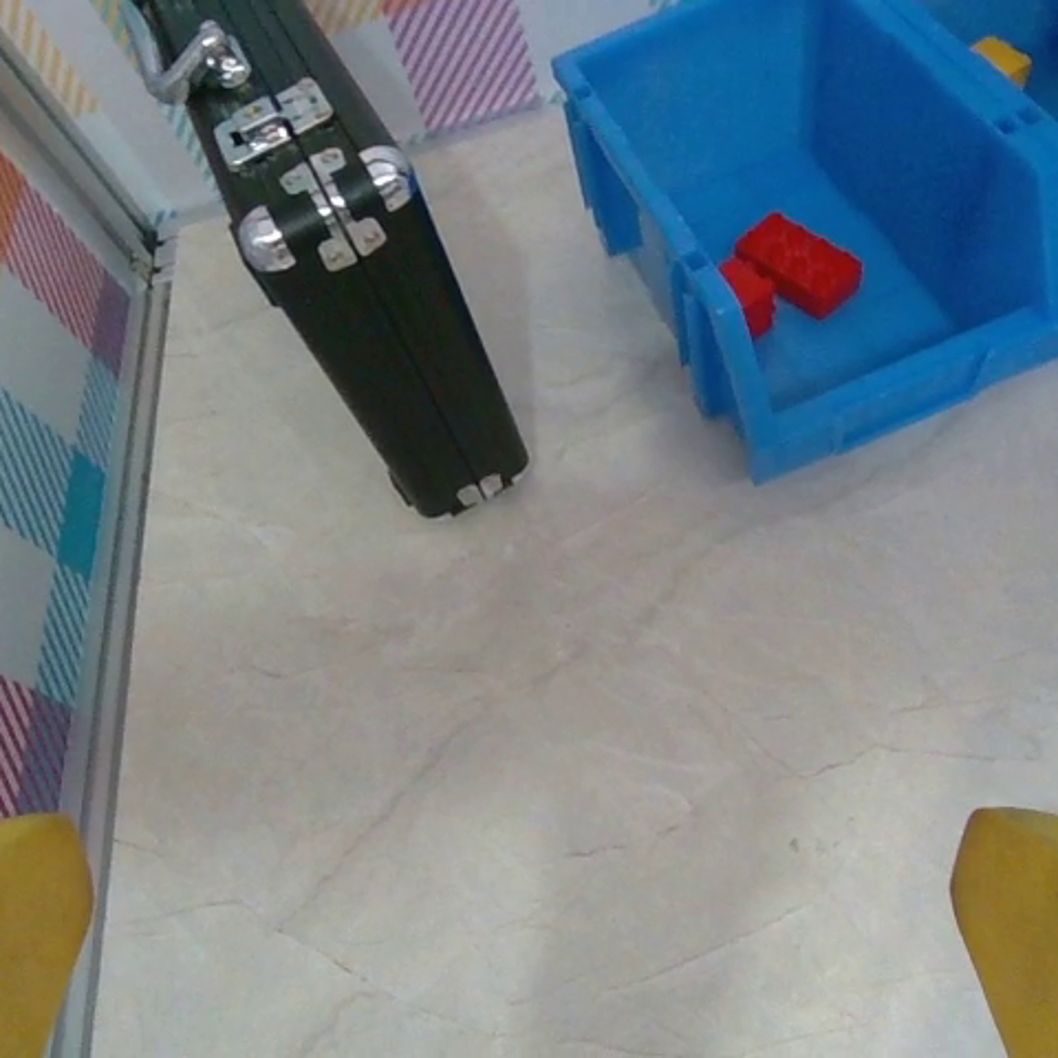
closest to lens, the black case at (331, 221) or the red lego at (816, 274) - The black case
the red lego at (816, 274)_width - 1.4 inches
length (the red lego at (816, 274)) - 2.6 inches
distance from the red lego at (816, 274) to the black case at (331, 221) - 11.1 inches
